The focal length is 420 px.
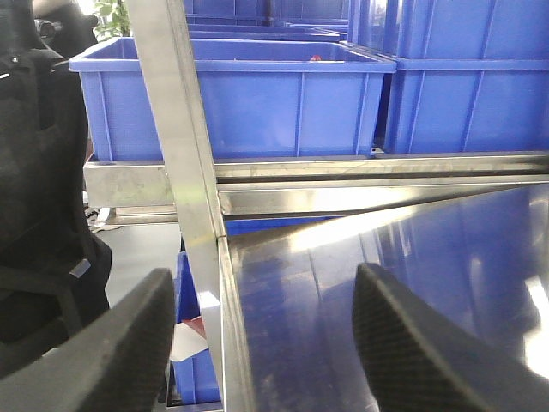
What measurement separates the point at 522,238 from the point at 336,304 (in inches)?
10.75

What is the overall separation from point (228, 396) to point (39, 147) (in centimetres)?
67.9

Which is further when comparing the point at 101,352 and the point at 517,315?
the point at 517,315

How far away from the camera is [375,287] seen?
0.335 feet

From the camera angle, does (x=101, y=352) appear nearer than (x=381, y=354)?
Yes

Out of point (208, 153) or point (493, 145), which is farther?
point (493, 145)

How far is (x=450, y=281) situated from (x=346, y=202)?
215 mm

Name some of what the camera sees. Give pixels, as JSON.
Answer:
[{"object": "black chair", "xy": [42, 215]}]

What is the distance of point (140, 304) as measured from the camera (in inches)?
3.68

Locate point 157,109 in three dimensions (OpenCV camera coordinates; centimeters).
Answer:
(-14.1, -10.1, 55.8)

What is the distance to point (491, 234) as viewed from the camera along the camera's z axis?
1.879 feet

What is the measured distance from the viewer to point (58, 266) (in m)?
0.930

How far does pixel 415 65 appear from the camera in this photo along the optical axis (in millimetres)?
668

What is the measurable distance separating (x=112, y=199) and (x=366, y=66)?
43.5cm

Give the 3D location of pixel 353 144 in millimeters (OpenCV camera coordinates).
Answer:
(148, -69, 706)

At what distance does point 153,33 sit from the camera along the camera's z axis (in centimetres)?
52.0

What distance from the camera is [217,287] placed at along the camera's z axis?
661 millimetres

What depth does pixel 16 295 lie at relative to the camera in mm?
879
